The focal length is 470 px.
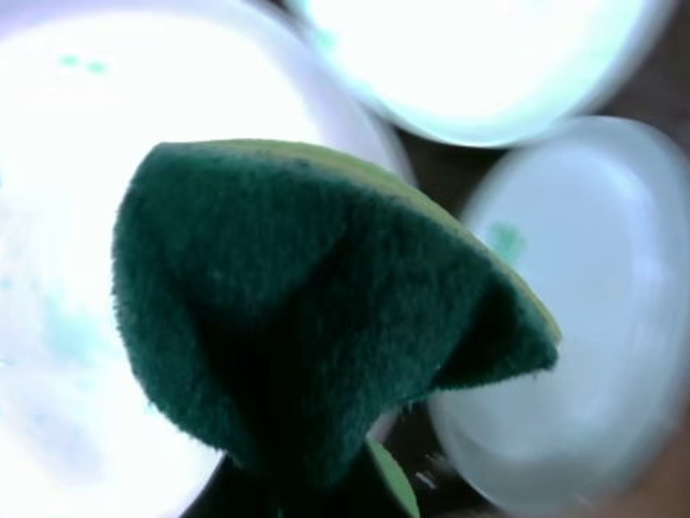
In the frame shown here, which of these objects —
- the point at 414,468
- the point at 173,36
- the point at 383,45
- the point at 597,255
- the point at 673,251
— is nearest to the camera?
the point at 173,36

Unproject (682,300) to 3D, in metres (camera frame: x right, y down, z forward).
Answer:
(0.199, 0.024, 0.293)

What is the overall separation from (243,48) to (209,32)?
0.01 metres

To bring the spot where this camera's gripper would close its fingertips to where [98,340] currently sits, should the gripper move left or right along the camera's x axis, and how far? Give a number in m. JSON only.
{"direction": "left", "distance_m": 0.067}

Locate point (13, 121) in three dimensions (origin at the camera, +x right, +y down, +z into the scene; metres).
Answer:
(-0.093, -0.039, 0.122)

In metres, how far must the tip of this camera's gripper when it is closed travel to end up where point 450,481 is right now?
0.16

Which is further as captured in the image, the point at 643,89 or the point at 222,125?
the point at 643,89

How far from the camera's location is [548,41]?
0.669 ft

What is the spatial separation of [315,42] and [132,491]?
0.16 metres

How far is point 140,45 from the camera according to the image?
0.440ft

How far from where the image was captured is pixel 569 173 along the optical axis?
23.6 centimetres

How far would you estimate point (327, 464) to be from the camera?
0.07 metres

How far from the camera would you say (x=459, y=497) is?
22.5cm

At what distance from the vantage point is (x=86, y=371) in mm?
139

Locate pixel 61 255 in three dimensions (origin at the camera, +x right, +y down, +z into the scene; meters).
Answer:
(-0.085, -0.001, 0.132)

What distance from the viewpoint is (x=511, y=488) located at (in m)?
0.24

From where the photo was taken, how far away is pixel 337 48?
0.16 m

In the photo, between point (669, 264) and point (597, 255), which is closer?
point (597, 255)

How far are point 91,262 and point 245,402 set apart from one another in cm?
9.4

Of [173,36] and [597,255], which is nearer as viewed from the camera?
[173,36]

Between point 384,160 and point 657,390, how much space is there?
0.24m

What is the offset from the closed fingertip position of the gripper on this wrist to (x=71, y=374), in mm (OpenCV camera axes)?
(-75, 2, 42)

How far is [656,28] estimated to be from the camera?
260 mm

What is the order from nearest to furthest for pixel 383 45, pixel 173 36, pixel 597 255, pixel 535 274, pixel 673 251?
1. pixel 173 36
2. pixel 383 45
3. pixel 535 274
4. pixel 597 255
5. pixel 673 251

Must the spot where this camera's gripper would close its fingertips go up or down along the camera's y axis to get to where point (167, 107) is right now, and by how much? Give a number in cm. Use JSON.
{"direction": "up", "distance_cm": 8.2}

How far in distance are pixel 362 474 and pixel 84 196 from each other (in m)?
0.12

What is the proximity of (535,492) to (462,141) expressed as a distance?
18.2cm
